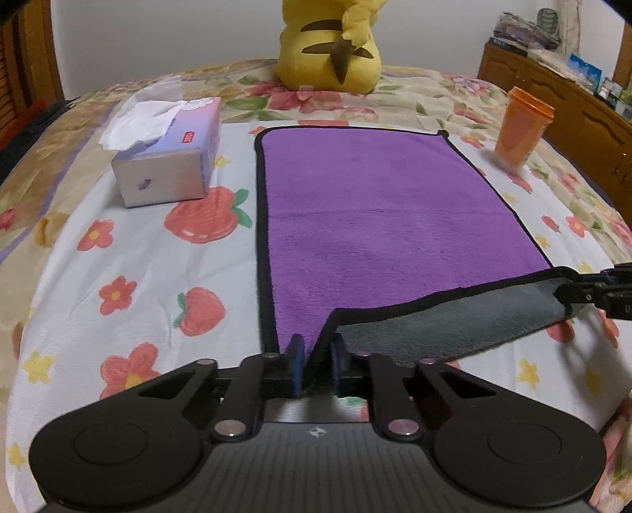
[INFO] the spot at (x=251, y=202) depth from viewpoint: 25.6 cm
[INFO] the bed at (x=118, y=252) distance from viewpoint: 20.4 cm
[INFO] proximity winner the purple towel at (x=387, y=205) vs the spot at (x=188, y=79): The purple towel at (x=387, y=205)
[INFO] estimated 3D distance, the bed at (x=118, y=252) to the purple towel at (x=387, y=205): 24.5 cm
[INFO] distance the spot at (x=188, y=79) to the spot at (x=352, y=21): 45.8 cm
